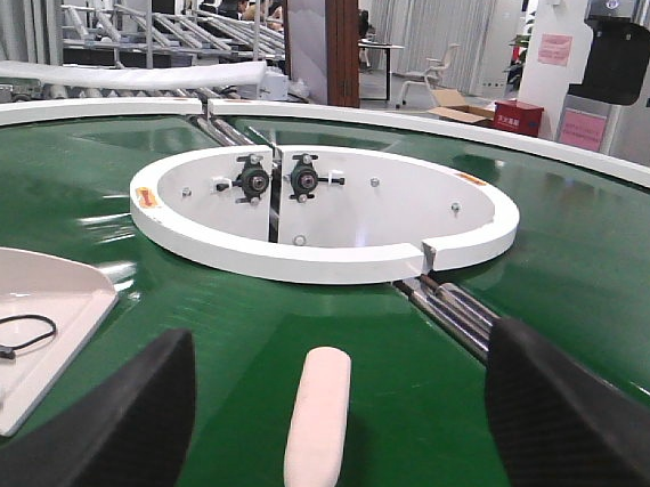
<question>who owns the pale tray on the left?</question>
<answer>there's no way to tell who owns it from the photo.</answer>
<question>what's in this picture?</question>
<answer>a dark green surface with a big white ring-shaped frame, a pale pink rounded oblong thing in front, a pale tray holding a black cord on the left, and a room with a chair and boxes behind.</answer>
<question>I wonder if pixel (464, 478) is further away from the camera than pixel (328, 196).</question>
<answer>no</answer>
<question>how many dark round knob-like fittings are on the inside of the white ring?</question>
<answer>two of them</answer>
<question>For this photo, is pixel (587, 228) or pixel (485, 140) closer to the camera?</question>
<answer>pixel (587, 228)</answer>
<question>farther from camera: the point seen at (317, 425) or pixel (297, 332)?</question>
<answer>pixel (297, 332)</answer>
